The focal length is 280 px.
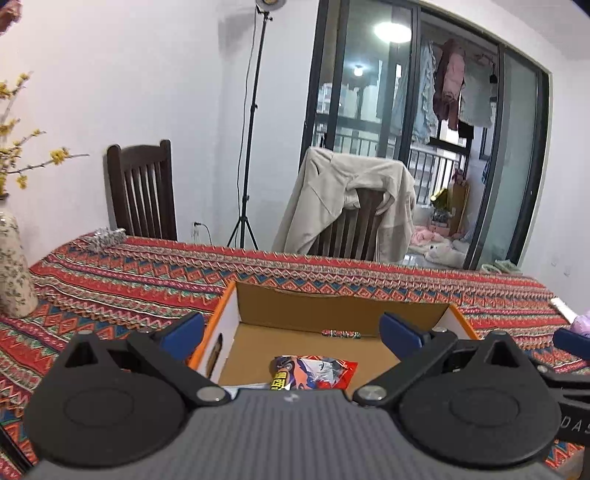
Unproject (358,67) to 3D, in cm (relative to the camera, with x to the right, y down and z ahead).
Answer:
(48.1, -132.2, 169.7)

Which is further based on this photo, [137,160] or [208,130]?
[208,130]

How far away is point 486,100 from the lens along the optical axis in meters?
2.191

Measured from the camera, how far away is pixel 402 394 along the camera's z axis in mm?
61

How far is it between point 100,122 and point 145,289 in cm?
53.4

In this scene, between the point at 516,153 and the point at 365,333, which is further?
the point at 516,153

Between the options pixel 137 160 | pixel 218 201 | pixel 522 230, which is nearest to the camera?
pixel 137 160

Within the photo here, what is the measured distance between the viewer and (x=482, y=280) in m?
0.625

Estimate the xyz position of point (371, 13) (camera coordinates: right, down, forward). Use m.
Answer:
(0.595, -1.771, 1.490)

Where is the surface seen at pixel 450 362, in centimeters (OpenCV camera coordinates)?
(5.6, 4.2, 8.1)

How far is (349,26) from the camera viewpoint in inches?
60.83

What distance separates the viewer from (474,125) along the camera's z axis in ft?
7.758

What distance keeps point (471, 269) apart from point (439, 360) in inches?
107.01

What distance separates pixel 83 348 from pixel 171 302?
0.371 metres

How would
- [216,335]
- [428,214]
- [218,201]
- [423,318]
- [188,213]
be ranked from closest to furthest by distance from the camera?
[216,335], [423,318], [188,213], [218,201], [428,214]

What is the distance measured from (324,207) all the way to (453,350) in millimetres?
1087

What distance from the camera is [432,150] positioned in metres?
3.445

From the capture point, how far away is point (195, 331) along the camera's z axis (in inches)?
4.77

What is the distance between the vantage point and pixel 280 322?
392 mm

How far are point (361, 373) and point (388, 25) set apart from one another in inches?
90.73

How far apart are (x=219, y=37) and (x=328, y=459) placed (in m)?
1.920

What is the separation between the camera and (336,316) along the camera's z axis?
38.4 cm

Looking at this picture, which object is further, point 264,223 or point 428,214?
point 428,214
